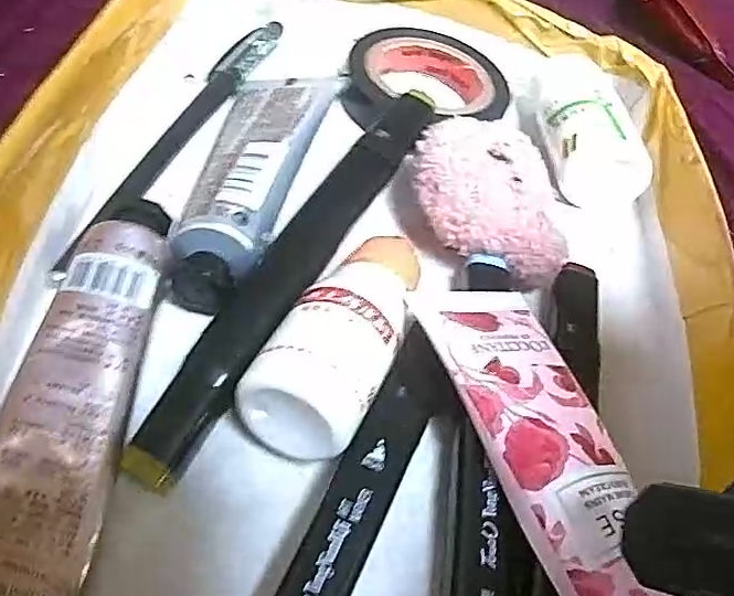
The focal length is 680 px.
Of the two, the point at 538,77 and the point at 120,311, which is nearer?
the point at 120,311

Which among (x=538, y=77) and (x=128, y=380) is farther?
(x=538, y=77)

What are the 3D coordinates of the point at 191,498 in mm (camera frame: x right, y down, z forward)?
(-40, 44, 144)

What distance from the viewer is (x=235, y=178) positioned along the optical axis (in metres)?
0.181

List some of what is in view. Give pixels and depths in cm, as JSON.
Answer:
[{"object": "pink fluffy ball", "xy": [489, 200], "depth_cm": 18.8}, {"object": "black tape roll", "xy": [429, 72], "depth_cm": 24.8}, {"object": "rose hand-cream tube", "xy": [540, 448], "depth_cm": 13.7}, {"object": "beige tube", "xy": [60, 436], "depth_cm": 13.7}, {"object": "white glue bottle", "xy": [334, 347], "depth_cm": 14.4}]

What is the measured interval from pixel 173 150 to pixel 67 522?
0.389ft

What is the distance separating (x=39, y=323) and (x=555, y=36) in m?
0.212

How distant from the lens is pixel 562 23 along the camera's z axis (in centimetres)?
24.7

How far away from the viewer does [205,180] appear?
0.183m

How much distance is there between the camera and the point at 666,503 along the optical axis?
4.05 inches

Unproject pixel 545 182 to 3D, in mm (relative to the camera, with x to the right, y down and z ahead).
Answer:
(54, -37, 201)

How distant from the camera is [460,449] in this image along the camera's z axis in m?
0.153

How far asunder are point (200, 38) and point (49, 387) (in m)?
0.153

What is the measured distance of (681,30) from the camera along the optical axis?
0.356 metres

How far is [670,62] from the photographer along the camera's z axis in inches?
14.48

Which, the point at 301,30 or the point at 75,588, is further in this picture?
the point at 301,30

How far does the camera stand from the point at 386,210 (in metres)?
0.210

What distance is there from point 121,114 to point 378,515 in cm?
14.6
